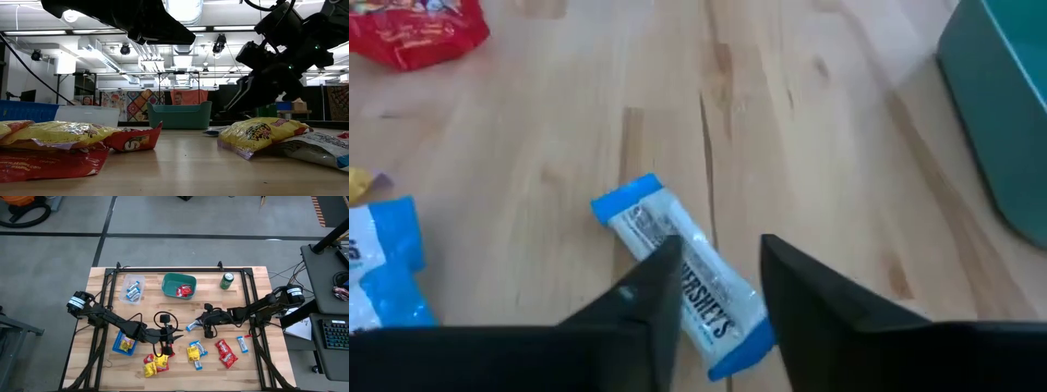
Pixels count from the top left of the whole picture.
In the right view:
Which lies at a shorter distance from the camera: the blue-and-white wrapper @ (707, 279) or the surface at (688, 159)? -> blue-and-white wrapper @ (707, 279)
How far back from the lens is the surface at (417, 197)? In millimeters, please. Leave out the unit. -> 156
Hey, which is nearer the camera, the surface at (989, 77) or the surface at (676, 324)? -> surface at (676, 324)
